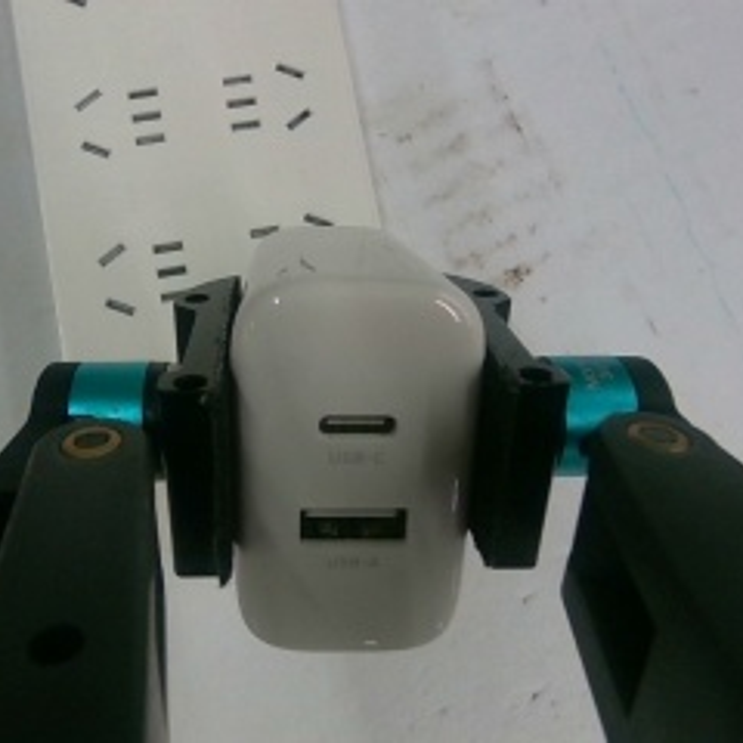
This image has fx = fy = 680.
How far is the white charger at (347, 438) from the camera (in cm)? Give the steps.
Actual span: about 3.2 cm
Edge pixels: (239, 438), (472, 438)
Span in pixels = 472 - 239 = 233 px
Distance = focal length * actual span / span in pixels = 680 * 3.2 / 233 = 9.3 cm
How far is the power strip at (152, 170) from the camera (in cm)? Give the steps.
Actual span: about 8.4 cm
Edge pixels: (41, 187), (360, 140)
Span in pixels = sqrt((360 - 41)^2 + (187 - 140)^2) = 322 px
Distance = focal length * actual span / span in pixels = 680 * 8.4 / 322 = 17.7 cm
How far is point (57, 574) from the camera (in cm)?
5.7
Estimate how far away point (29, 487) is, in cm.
6.8
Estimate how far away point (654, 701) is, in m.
0.06
